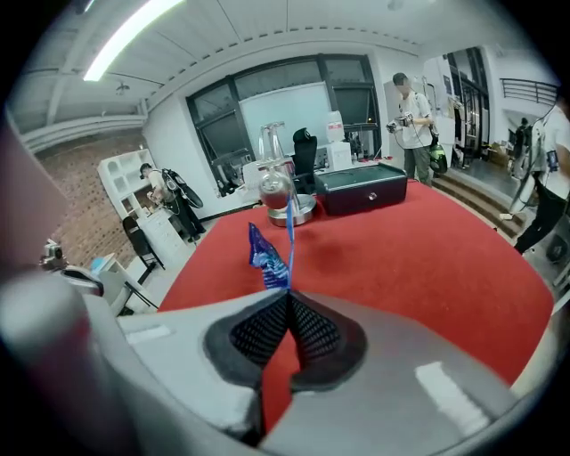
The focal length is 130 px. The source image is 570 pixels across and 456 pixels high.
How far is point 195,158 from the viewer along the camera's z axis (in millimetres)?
2077

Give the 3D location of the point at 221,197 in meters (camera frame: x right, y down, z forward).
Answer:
(-1.366, -0.550, 2.564)

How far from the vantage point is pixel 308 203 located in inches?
14.47

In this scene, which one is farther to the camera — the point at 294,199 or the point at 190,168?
the point at 190,168

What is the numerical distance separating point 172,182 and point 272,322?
8.010ft

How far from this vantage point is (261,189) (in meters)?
0.182

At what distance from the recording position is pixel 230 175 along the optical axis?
8.634ft

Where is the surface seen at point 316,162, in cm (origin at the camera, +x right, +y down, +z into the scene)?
(57.1, -123.3, 252.7)

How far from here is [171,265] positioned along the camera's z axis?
1657 mm

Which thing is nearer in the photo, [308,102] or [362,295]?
[362,295]

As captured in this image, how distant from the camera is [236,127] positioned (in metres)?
2.124

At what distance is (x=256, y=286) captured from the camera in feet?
0.708

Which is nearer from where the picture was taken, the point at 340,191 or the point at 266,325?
the point at 266,325

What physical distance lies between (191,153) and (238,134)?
94.4 cm

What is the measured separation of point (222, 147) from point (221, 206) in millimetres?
1194

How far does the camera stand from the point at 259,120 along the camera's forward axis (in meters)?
2.095

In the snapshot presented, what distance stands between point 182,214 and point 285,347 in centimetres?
241.9
